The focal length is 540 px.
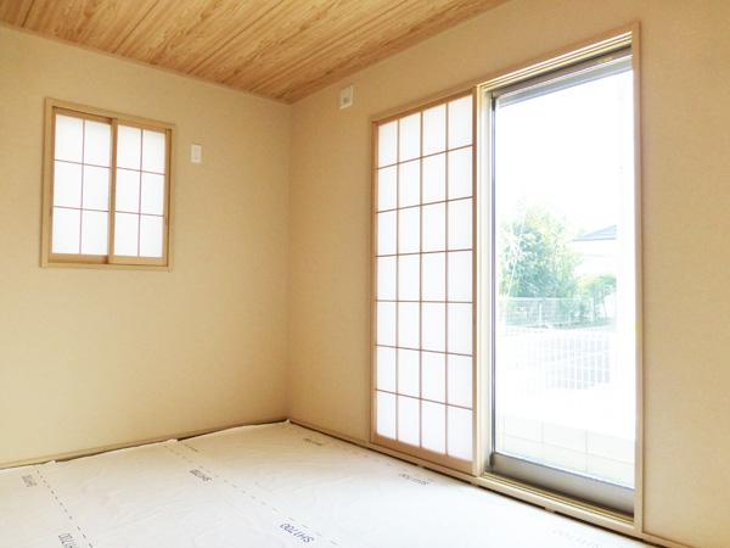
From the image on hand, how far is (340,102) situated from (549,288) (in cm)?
222

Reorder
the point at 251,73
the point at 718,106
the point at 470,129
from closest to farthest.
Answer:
the point at 718,106, the point at 470,129, the point at 251,73

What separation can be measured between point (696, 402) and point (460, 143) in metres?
1.94

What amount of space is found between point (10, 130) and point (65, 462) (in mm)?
2194

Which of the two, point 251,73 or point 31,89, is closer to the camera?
point 31,89

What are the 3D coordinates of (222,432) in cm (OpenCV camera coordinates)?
(-114, 126, 430)

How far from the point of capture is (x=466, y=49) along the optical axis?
337 centimetres

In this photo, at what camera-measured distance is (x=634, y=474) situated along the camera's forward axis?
2598 millimetres

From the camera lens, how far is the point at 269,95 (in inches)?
185

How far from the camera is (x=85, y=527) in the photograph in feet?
8.43

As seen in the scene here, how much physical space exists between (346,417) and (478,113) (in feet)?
7.95

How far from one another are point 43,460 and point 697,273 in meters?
3.96

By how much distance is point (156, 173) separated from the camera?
4.15 m

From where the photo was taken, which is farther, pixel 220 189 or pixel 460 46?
pixel 220 189

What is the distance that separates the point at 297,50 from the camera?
3.78m

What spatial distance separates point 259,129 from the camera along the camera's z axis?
4703mm

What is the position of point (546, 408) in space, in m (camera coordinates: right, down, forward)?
(1.13, 0.83, 3.36)

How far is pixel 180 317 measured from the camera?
423cm

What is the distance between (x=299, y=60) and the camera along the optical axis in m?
3.94

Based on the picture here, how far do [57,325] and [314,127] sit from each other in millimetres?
2485

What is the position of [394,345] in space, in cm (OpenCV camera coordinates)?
(21, 51, 386)

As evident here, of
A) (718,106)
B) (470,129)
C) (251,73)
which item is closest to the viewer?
(718,106)
